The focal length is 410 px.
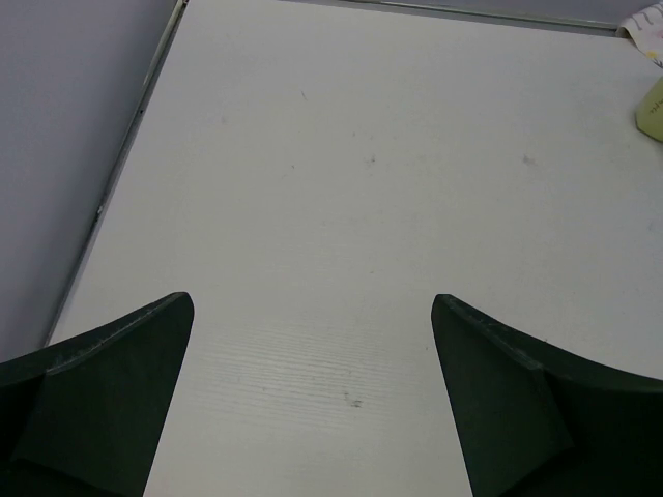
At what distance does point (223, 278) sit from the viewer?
404 millimetres

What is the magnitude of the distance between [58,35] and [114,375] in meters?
0.456

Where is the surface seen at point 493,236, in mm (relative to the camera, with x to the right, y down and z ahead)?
(177, -20, 429)

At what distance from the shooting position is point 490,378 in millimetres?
100

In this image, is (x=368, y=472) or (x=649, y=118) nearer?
(x=368, y=472)

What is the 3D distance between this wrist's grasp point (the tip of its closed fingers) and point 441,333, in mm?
47

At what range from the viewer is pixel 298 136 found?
48.3 cm

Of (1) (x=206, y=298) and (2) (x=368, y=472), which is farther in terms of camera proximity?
(1) (x=206, y=298)

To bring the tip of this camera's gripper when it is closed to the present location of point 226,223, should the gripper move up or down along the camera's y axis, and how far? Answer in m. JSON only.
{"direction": "up", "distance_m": 0.051}

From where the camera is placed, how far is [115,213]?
17.02 inches

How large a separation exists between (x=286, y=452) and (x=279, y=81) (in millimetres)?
434

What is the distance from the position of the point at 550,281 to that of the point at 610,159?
0.194 m

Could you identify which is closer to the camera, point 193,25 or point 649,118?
point 649,118

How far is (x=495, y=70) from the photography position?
54.0 cm

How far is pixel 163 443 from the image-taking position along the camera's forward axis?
0.340 metres

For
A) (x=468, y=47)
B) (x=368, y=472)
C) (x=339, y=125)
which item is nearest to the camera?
(x=368, y=472)

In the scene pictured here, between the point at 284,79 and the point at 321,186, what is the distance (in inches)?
6.89

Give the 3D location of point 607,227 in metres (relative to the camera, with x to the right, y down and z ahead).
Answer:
(0.311, -0.031, 0.444)

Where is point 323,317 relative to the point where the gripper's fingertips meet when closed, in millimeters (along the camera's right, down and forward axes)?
(3, 43, 240)

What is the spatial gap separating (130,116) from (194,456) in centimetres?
41.5

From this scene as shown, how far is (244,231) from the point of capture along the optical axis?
0.426m

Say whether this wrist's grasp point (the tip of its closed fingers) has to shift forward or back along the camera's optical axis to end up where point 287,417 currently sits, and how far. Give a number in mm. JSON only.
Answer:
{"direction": "forward", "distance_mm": 202}

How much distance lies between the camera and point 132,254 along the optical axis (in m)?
0.413

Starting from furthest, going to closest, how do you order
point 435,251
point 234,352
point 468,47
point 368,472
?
1. point 468,47
2. point 435,251
3. point 234,352
4. point 368,472

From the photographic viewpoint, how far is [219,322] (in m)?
0.385

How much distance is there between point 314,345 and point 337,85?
13.24 inches

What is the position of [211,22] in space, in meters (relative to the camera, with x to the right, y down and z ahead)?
(-0.164, -0.331, 0.570)
